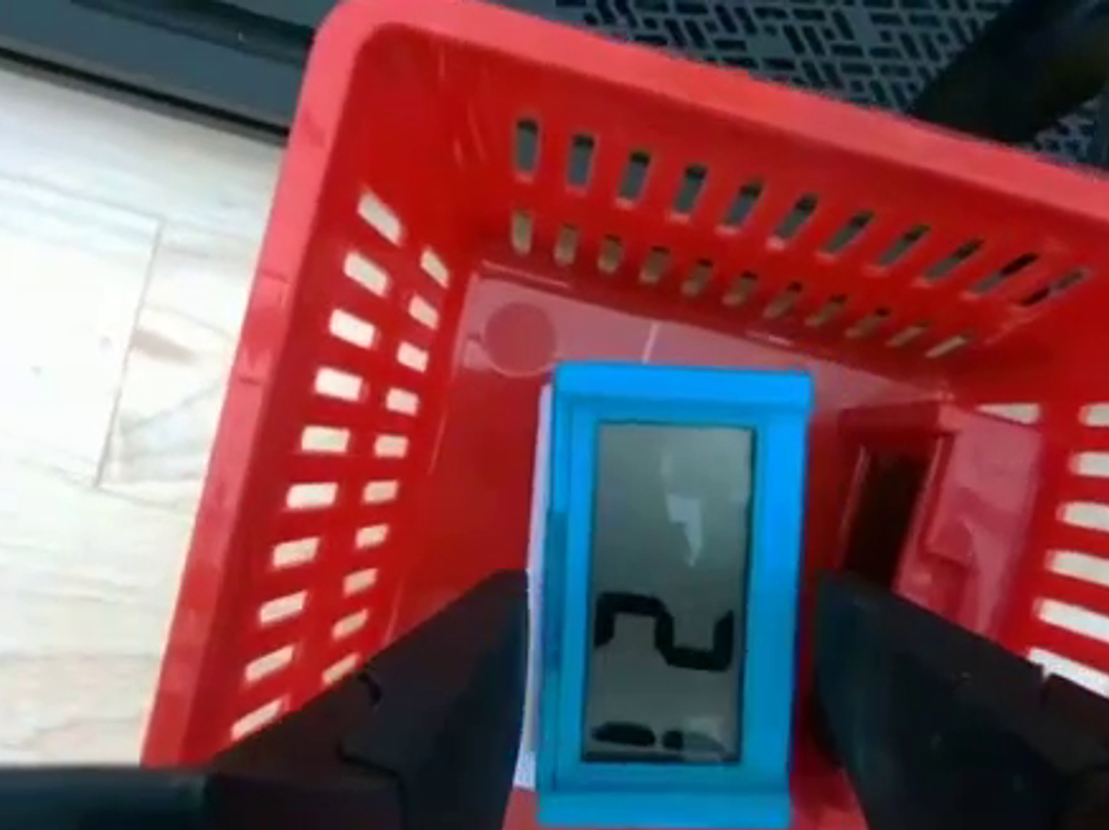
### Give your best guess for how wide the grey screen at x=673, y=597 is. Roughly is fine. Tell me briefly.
Close to 0.02 m.

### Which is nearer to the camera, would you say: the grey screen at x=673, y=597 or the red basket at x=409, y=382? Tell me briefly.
That would be the grey screen.

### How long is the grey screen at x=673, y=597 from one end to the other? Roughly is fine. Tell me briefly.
About 0.04 m, I think.

